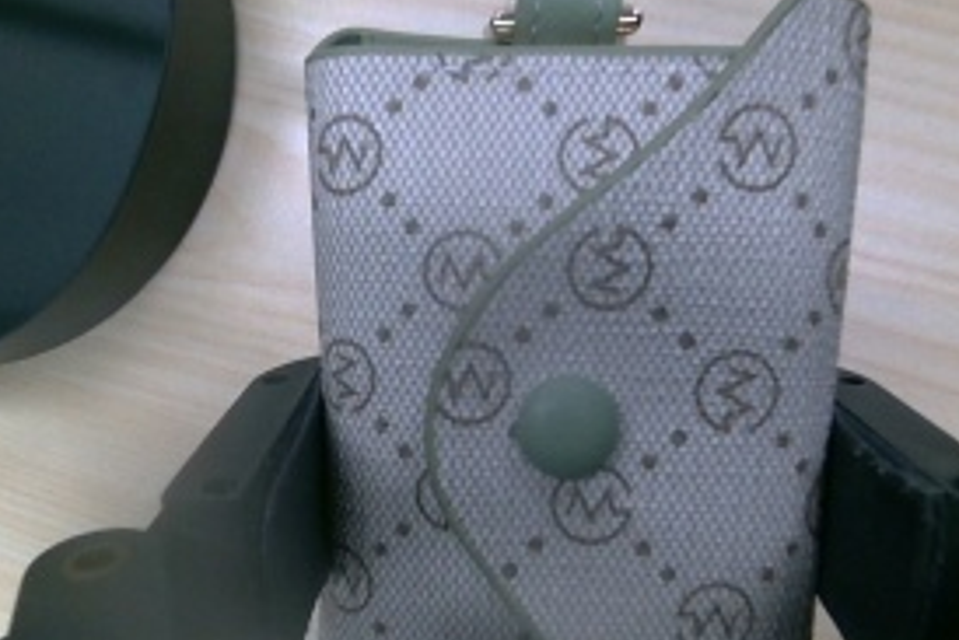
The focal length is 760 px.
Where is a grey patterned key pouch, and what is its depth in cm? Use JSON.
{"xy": [586, 194], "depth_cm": 7.1}
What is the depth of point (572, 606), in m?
0.078
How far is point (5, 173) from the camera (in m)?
0.181
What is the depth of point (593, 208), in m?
0.071
